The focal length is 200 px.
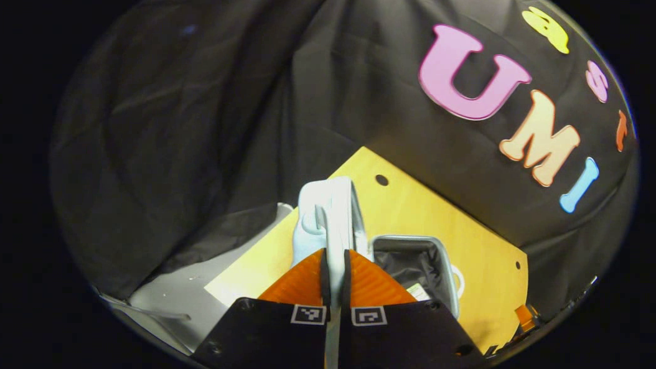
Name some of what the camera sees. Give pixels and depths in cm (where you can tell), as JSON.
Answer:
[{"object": "lid", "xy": [330, 218]}, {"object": "black cloth wall", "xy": [223, 100], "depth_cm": 49.5}]

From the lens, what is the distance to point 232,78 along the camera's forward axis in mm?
457

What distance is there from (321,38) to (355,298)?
774mm

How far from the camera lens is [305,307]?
70 mm

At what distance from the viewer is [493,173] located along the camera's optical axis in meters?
0.519

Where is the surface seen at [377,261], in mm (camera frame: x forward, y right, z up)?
(418, 110, -202)

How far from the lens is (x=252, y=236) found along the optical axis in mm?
1169

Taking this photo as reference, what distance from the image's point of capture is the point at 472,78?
382 millimetres

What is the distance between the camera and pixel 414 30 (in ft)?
1.210

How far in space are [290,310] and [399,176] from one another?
2.325 feet

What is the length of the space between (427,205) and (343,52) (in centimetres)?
67.4

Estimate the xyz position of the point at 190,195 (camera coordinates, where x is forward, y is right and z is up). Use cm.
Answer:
(64.1, -53.7, -5.9)

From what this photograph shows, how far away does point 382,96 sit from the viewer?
58.4 cm

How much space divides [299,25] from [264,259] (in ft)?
2.552

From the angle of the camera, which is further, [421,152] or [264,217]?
[264,217]

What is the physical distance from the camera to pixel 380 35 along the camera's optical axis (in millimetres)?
433

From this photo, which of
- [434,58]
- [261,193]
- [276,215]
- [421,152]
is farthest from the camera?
[276,215]

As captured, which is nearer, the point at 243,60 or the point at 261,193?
the point at 243,60
